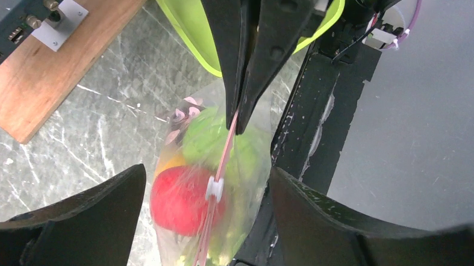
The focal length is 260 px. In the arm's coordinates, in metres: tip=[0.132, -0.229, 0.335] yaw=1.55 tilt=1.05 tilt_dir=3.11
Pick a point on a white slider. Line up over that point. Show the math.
White slider: pixel (214, 188)
Going straight down, the gripper lands at: (212, 179)
Error right in the picture ≈ 0.004 m
Error up in the picture ≈ -0.009 m
Picture right, in the arm's axes = (cos(yaw), sin(yaw)) = (cos(1.55), sin(1.55)) = (0.021, 1.000)
Picture up, in the arm's axes = (-sin(yaw), cos(yaw)) = (-1.000, 0.021)
Move = error right × picture right + error up × picture up = 0.004 × (0.021, 1.000) + (-0.009) × (-1.000, 0.021) = (0.009, 0.004) m
Target = tip + move = (0.132, -0.229) + (0.009, 0.004) = (0.141, -0.225) m
Distance to move = √(0.009² + 0.004²) = 0.010 m
Lined up before the move (within 0.02 m)? 0.010 < 0.02, so yes
